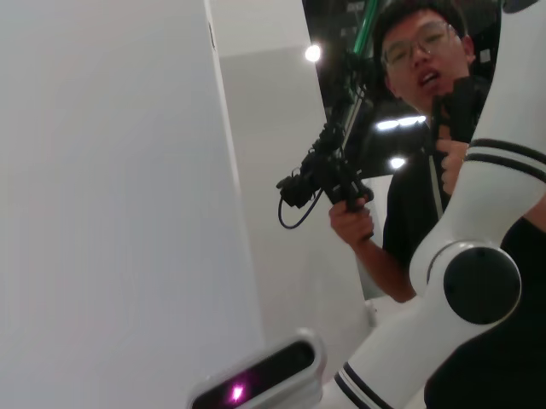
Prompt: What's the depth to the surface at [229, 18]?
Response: Roughly 156.8 cm.

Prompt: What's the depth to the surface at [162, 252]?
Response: Roughly 73.4 cm.

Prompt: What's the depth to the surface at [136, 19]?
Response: Roughly 79.1 cm.

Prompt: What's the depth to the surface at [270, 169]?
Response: Roughly 144.7 cm.

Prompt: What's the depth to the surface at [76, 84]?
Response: Roughly 78.6 cm.

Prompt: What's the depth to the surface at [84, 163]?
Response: Roughly 76.5 cm.

